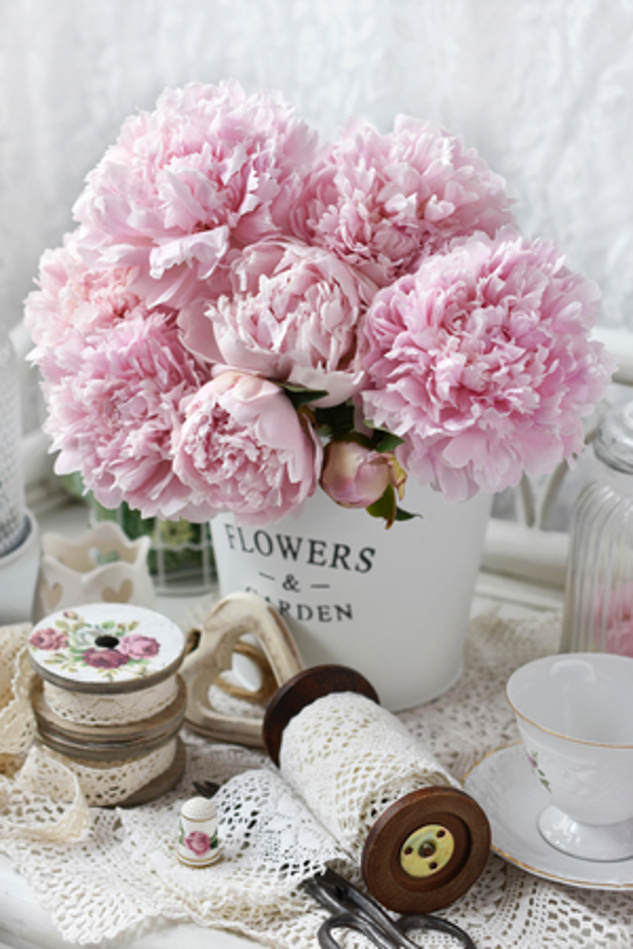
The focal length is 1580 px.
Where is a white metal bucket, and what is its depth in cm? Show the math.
Location: (368, 587)
Opposite edges: (214, 547), (469, 610)
Span in the image = sqrt((469 - 214)**2 + (610 - 547)**2) = 263 px
Actual span ~ 15.2 cm
Distance from the camera = focal length * actual span / span in the image = 1580 * 15.2 / 263 = 91.3 cm
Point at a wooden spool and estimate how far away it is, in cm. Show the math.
Location: (410, 825)
Opposite edges: (294, 678), (461, 895)
Span in the image = sqrt((461 - 294)**2 + (895 - 678)**2) = 274 px
Actual span ~ 13.3 cm
Distance from the camera = focal length * actual span / span in the image = 1580 * 13.3 / 274 = 76.7 cm
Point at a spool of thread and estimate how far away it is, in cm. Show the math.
Location: (376, 789)
Opposite edges: (288, 682), (461, 895)
Span in the image = sqrt((461 - 288)**2 + (895 - 682)**2) = 274 px
Actual span ~ 13.5 cm
Distance from the camera = focal length * actual span / span in the image = 1580 * 13.5 / 274 = 77.8 cm
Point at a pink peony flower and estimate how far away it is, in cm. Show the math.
Location: (484, 363)
Opposite edges: (435, 486), (539, 241)
Span in the image = sqrt((539 - 435)**2 + (486 - 241)**2) = 266 px
Actual span ~ 12.8 cm
Distance from the camera = focal length * actual span / span in the image = 1580 * 12.8 / 266 = 76.0 cm
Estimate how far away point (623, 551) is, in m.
0.927
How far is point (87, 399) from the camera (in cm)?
80.5
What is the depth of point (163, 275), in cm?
80.9
